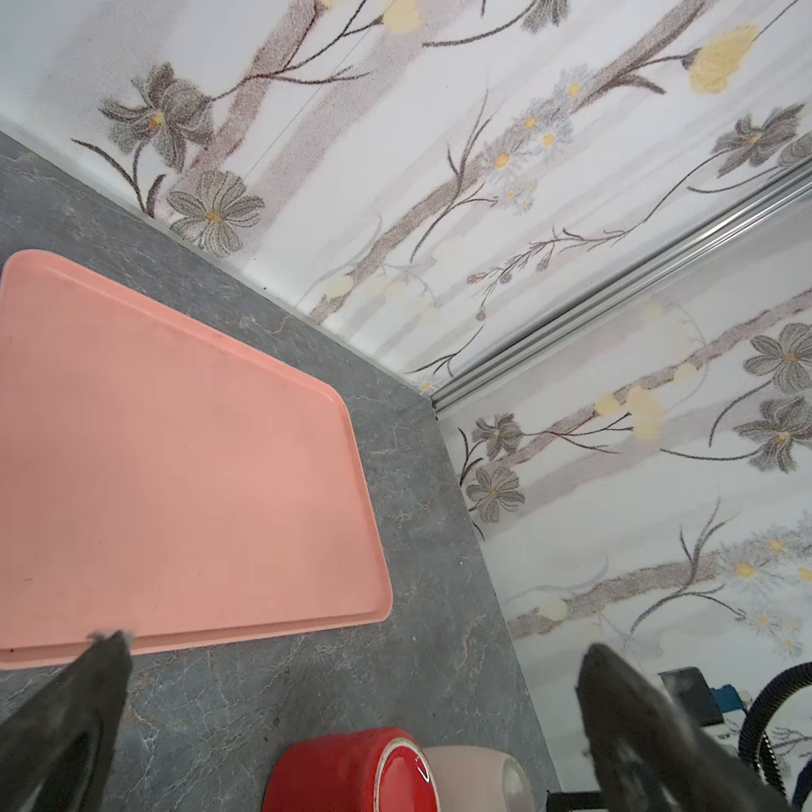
[request] Which direction, left or right, aligns the end effector with the salmon-pink rectangular tray at pixel (163, 511)?
[reply] left
[request] would 45 centimeters of forward travel leave the gripper short of the salmon-pink rectangular tray at pixel (163, 511)
True or false?
[reply] false
